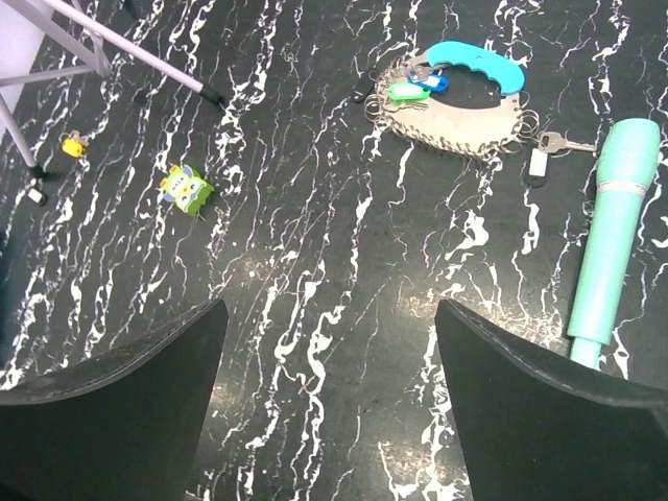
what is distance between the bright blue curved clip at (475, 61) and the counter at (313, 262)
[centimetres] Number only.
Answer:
29.0
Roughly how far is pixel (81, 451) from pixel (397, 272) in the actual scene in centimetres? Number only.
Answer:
38.8
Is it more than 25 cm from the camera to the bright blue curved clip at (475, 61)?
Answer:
yep
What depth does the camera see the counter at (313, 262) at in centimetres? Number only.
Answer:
47.4
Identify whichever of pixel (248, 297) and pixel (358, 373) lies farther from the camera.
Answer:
pixel (248, 297)
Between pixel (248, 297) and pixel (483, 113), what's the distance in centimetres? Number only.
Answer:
34.0
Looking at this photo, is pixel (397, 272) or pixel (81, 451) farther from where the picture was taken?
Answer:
pixel (397, 272)
